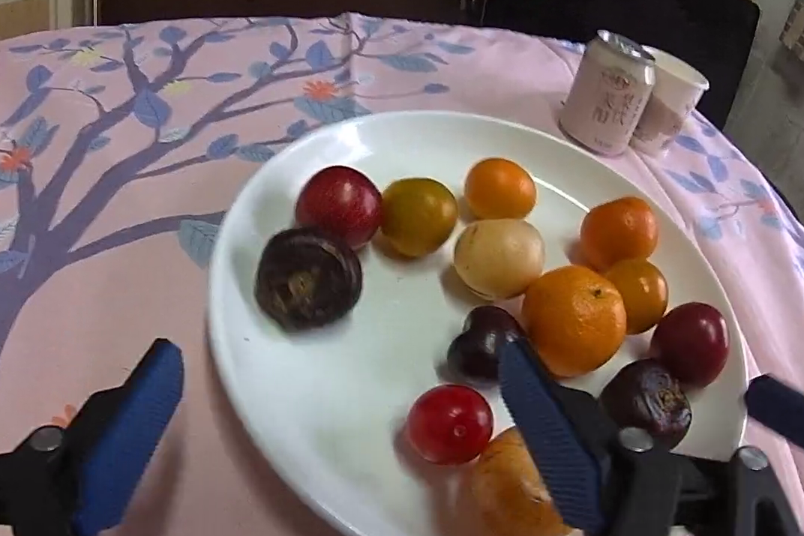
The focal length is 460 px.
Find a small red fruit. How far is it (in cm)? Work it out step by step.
Pixel: (337, 202)
Edges: (304, 187), (380, 220)
Apparent size = √((380 - 304)² + (220 - 187)²) = 83 px
Real size ≈ 3.7 cm
Depth = focal length · real size / apparent size = 460 · 3.7 / 83 = 20.5 cm
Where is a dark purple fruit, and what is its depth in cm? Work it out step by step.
Pixel: (307, 276)
Edges: (256, 272), (361, 289)
Apparent size = √((361 - 256)² + (289 - 272)²) = 106 px
Real size ≈ 4.2 cm
Depth = focal length · real size / apparent size = 460 · 4.2 / 106 = 18.2 cm
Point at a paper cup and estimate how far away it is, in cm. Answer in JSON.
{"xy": [678, 91], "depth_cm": 30.0}
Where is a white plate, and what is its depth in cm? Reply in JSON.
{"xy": [324, 402], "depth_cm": 16.2}
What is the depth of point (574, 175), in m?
0.262
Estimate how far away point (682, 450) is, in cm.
14.0
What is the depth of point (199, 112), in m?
0.303
